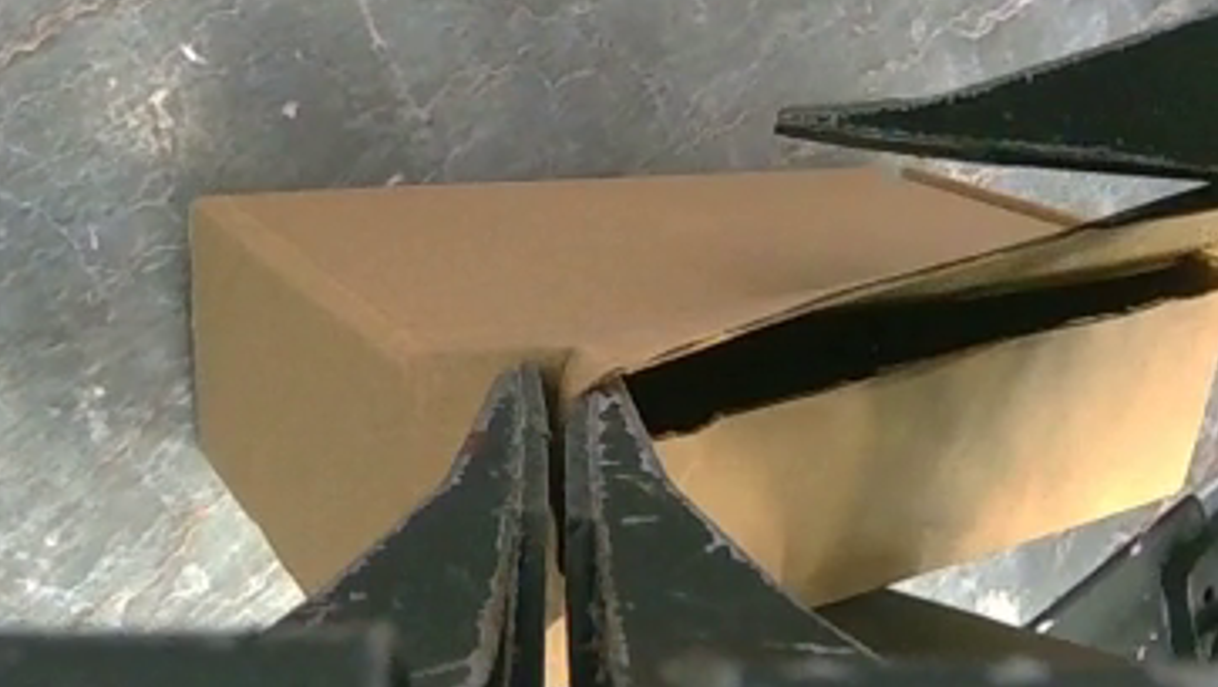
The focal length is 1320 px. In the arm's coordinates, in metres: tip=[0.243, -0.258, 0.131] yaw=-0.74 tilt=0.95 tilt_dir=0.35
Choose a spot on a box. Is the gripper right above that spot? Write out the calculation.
Box: pixel (869, 368)
Going straight down, the gripper lands at: (470, 385)
Error right in the picture ≈ 0.068 m
Error up in the picture ≈ -0.004 m
Picture right, in the arm's axes = (cos(yaw), sin(yaw)) = (cos(-0.74), sin(-0.74)) = (0.738, -0.674)
Picture up, in the arm's axes = (-sin(yaw), cos(yaw)) = (0.674, 0.738)
Move = error right * picture right + error up * picture up = 0.068 * (0.738, -0.674) + (-0.004) * (0.674, 0.738) = (0.047, -0.049) m
Target = tip + move = (0.243, -0.258) + (0.047, -0.049) = (0.290, -0.307) m
Distance to move = sqrt(0.047^2 + (-0.049)^2) = 0.068 m
Lined up (within 0.02 m)? 0.068 >= 0.02, so no
